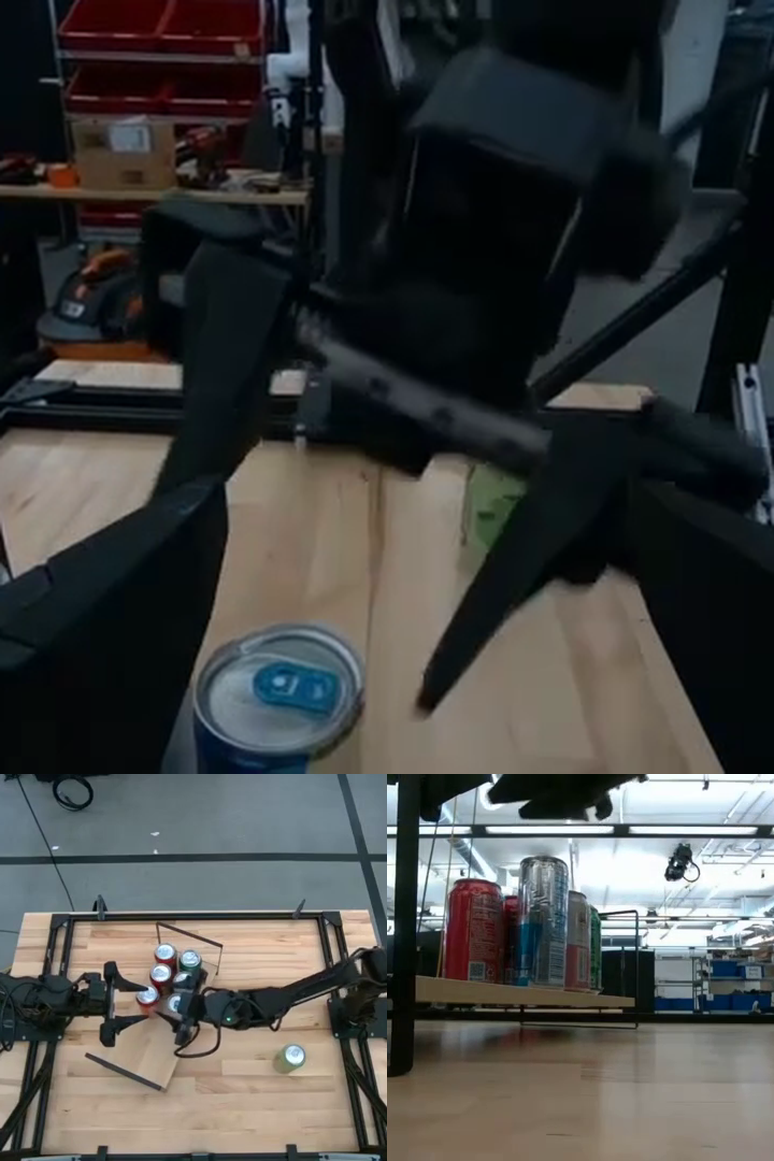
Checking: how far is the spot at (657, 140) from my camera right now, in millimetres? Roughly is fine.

Its depth is about 195 mm.

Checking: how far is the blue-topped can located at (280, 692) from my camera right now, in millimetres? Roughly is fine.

Its depth is about 207 mm.

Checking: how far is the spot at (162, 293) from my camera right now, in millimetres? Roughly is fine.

Its depth is about 222 mm.

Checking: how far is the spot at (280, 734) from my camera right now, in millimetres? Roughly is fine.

Its depth is about 195 mm.

